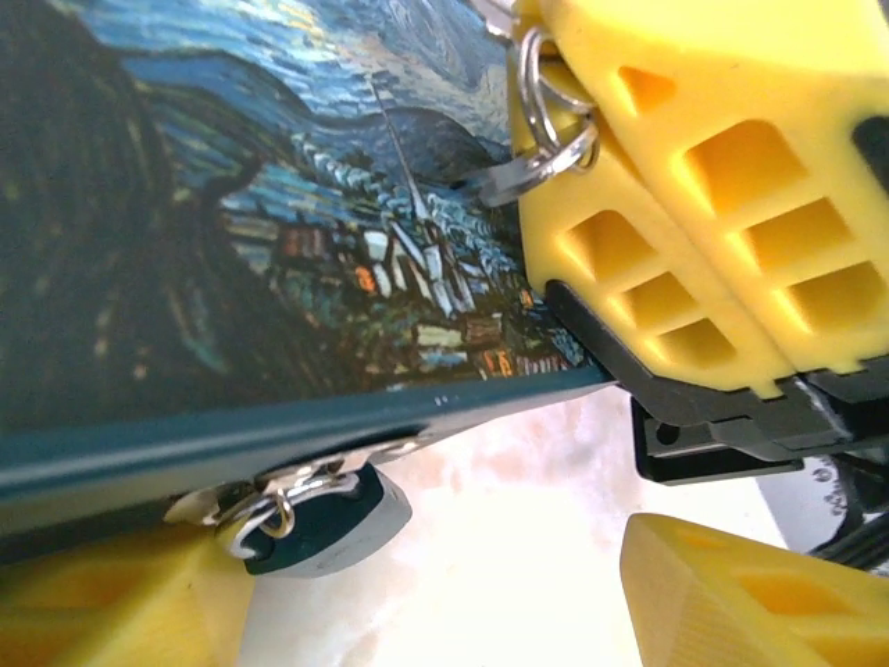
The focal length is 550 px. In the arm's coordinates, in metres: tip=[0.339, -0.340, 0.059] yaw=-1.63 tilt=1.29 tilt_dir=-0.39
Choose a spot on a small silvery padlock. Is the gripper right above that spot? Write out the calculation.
Small silvery padlock: pixel (341, 528)
Going straight down, the gripper lands at: (283, 583)
Gap right in the image: about -0.014 m, after correcting for the viewing angle (in raw pixels, the point is right of the landing spot)
Gap up in the image: about 0.000 m
Image right, in the arm's axes = (cos(yaw), sin(yaw)) = (cos(-1.63), sin(-1.63)) = (-0.059, -0.998)
Image up, in the arm's axes = (-sin(yaw), cos(yaw)) = (0.998, -0.059)
Move = gap right * image right + gap up * image up = -0.014 * (-0.059, -0.998) + 0.000 * (0.998, -0.059) = (0.001, 0.014) m
New position = tip + move = (0.339, -0.340) + (0.001, 0.014) = (0.340, -0.326) m
Distance to move = sqrt(0.001^2 + 0.014^2) = 0.014 m
Lined up (within 0.02 m)? 0.014 < 0.02, so yes
